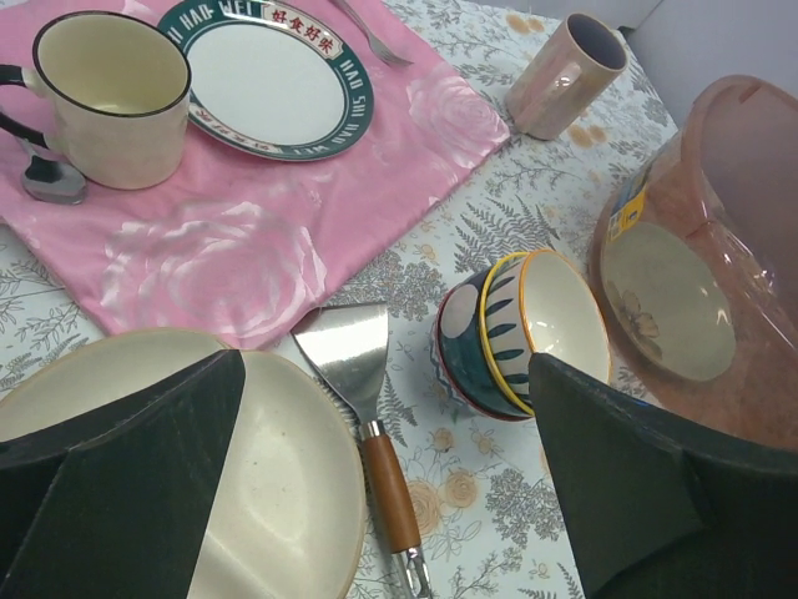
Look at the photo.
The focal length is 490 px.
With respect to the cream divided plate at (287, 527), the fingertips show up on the right side of the frame.
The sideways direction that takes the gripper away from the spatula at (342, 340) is right.
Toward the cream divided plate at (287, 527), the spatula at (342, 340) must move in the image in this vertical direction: down.
